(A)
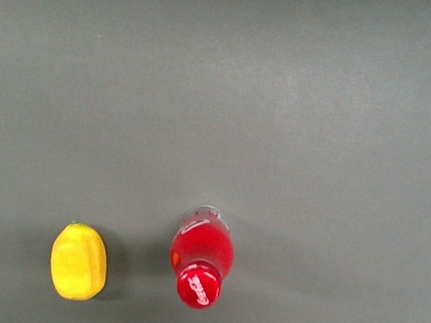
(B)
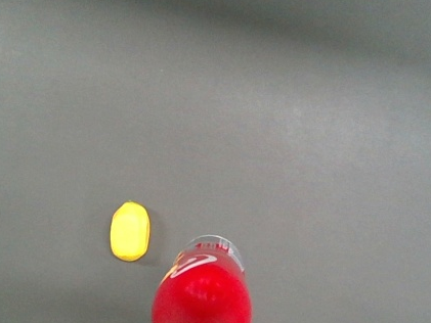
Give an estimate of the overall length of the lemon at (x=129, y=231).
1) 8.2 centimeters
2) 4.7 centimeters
1
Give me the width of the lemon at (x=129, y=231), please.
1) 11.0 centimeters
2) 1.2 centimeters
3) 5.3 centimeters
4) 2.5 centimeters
3
